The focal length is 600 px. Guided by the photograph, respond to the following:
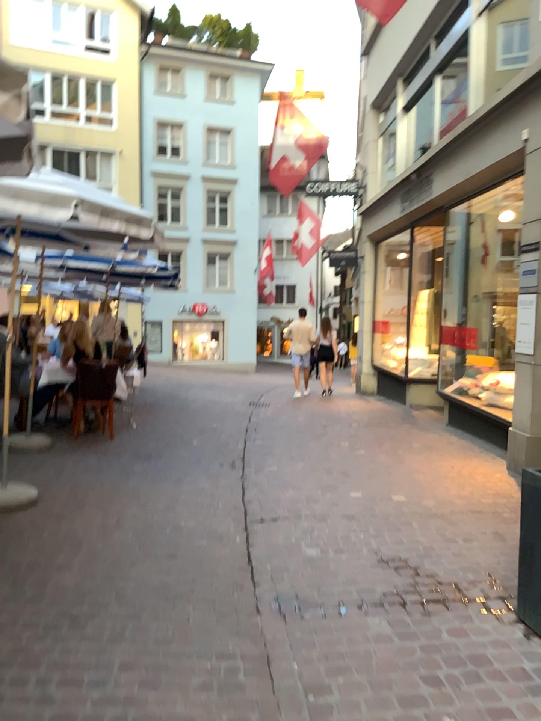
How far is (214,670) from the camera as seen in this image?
236 cm

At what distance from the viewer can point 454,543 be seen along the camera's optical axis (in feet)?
12.1

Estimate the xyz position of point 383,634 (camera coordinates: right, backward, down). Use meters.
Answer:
(0.50, -2.66, 1.24)

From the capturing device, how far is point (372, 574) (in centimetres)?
327

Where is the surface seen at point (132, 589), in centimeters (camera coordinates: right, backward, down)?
(-69, -302, 118)

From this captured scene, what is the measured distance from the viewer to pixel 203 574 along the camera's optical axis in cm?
325

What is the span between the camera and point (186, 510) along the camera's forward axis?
14.1 ft

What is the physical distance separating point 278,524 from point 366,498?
2.83ft

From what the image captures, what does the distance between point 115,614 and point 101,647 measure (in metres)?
0.29

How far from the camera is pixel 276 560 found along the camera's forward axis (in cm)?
347

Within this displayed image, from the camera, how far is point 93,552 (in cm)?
345

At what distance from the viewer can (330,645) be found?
2574 mm

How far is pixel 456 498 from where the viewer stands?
4566 mm

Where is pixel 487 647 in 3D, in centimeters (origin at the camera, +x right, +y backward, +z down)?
(92, -255, 125)
